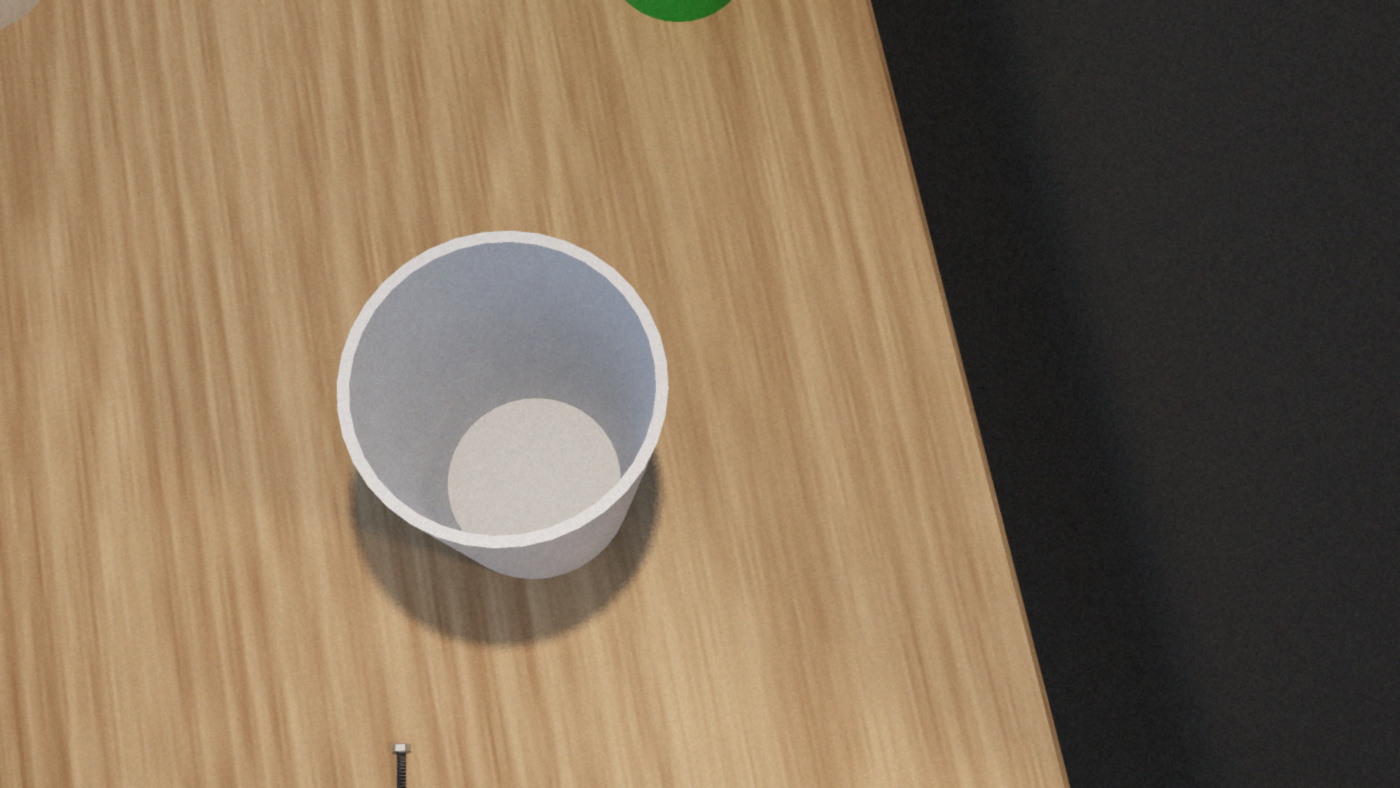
<question>What's the as-the-crow-flies distance from point (x=380, y=377) to the cup near (x=505, y=399) (cm)?</question>
<answer>Approximately 7.9 centimetres.</answer>
<question>Give me the difference in range between point (x=328, y=414) and point (x=380, y=377), the first being farther. Measure in cm.</question>
<answer>Approximately 8.1 centimetres.</answer>
<question>What's the camera depth reading for the cup near (x=505, y=399) (cm)?</question>
<answer>I'd say 56.8 centimetres.</answer>
<question>Estimate the distance that separates point (x=449, y=402) and point (x=1098, y=108). Measure in cm.</question>
<answer>It's about 20.2 centimetres.</answer>
<question>Say the depth of point (x=34, y=391). Measure in cm.</question>
<answer>About 57.5 centimetres from the camera.</answer>
<question>Point (x=383, y=414) nearer to the lens than point (x=600, y=242)?</question>
<answer>Yes.</answer>
<question>Give me the depth of point (x=1098, y=108). Measure in cm.</question>
<answer>That's 52.8 centimetres.</answer>
<question>What depth would a depth sensor at the camera report for point (x=449, y=402) (cm)?</question>
<answer>I'd say 54.5 centimetres.</answer>
